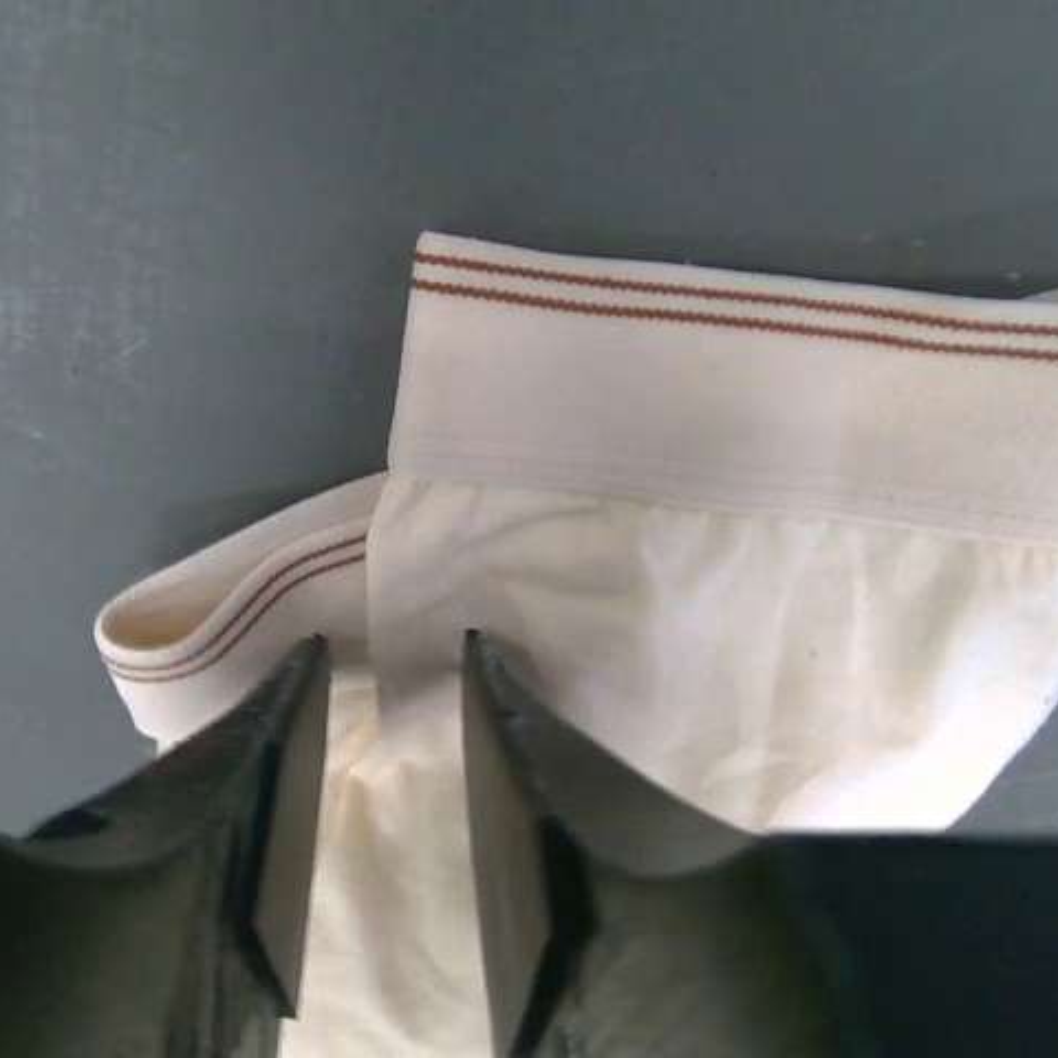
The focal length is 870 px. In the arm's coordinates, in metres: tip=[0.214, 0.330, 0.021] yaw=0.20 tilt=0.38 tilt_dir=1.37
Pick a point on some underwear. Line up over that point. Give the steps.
Underwear: at (785, 530)
Going straight down, the gripper lands at: (392, 643)
Offset right in the image ≈ 0.064 m
Offset up in the image ≈ 0.024 m
Image right, in the arm's axes = (cos(yaw), sin(yaw)) = (cos(0.20), sin(0.20)) = (0.980, 0.199)
Image up, in the arm's axes = (-sin(yaw), cos(yaw)) = (-0.199, 0.980)
Move = offset right * image right + offset up * image up = 0.064 * (0.980, 0.199) + 0.024 * (-0.199, 0.980) = (0.058, 0.036) m
Target = tip + move = (0.214, 0.330) + (0.058, 0.036) = (0.272, 0.366) m
Distance to move = sqrt(0.058^2 + 0.036^2) = 0.068 m
Lined up before the move (within 0.02 m)? 0.068 >= 0.02, so no
